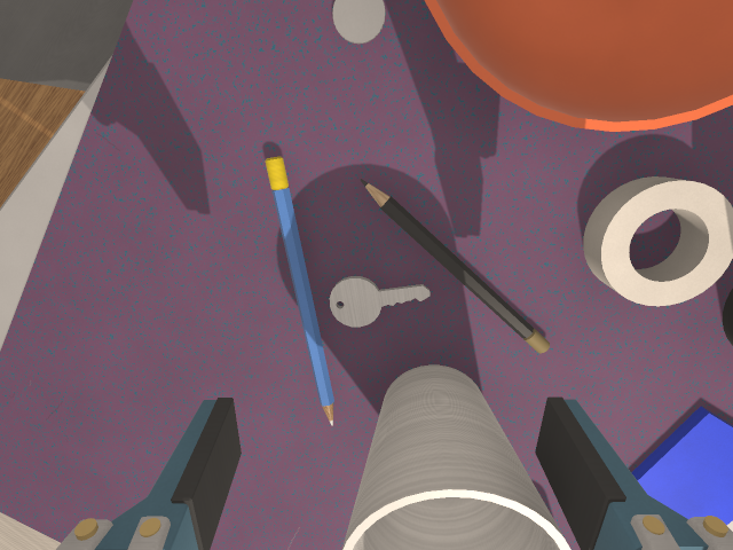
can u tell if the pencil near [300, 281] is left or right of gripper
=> left
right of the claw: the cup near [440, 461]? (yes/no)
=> yes
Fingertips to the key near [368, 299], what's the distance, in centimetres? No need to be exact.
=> 8 centimetres
